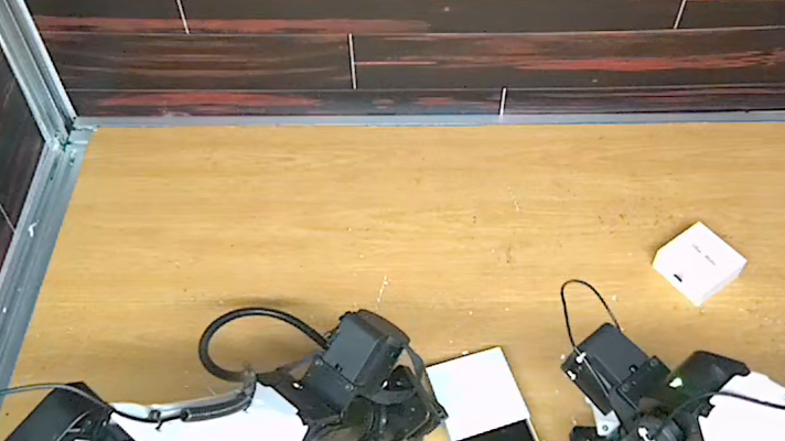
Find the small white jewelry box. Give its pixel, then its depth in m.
(698, 265), 1.030 m
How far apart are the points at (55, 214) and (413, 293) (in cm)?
52.8
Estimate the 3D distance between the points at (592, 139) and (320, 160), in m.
0.406
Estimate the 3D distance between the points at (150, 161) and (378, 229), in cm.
36.6
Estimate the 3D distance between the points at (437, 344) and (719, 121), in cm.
57.0
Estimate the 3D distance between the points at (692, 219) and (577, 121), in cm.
24.7
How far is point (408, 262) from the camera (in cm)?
106.3
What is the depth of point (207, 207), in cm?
113.9
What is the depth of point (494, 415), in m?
0.896
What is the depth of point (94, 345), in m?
0.994
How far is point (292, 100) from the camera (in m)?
1.231
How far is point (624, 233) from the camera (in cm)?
110.0
